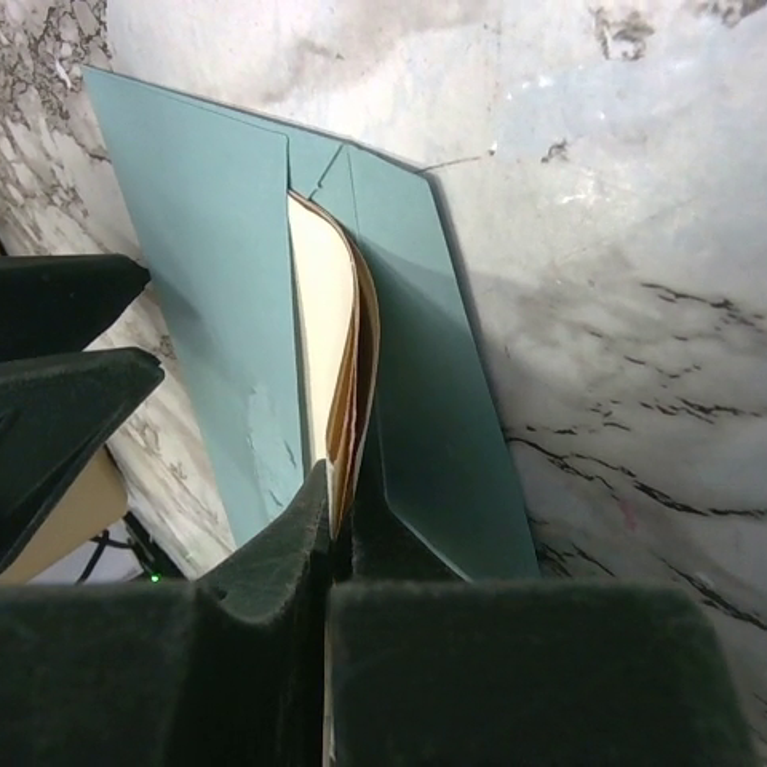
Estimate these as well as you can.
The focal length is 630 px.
Prompt: Check: the envelope near x=206, y=171 lies to the left of the end effector?
Response: yes

Prompt: If we only count the gripper's forward direction, how far is the envelope near x=206, y=171 from the fingertips, in m? Use a full sentence.
Response: In the gripper's forward direction, the gap from the tips to the envelope near x=206, y=171 measures 0.044 m.

